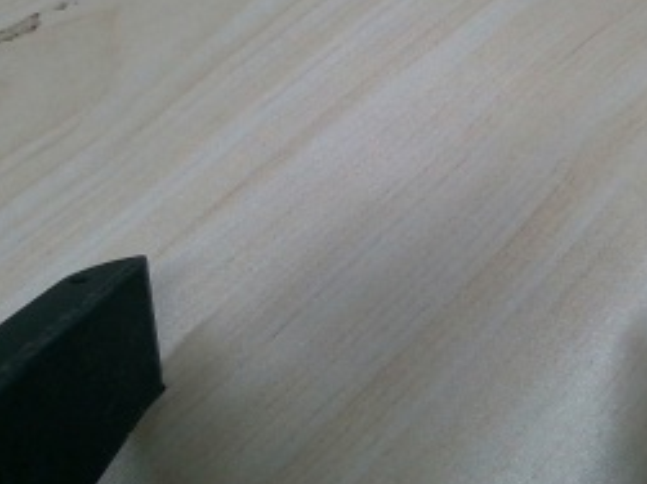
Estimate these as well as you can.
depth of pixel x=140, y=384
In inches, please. 3.3
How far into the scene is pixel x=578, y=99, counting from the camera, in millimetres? 120
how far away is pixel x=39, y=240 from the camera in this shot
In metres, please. 0.116
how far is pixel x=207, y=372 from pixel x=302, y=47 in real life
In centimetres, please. 7.8
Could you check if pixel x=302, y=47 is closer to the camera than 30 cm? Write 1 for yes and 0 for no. 1
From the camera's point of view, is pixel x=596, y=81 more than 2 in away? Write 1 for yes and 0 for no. 1
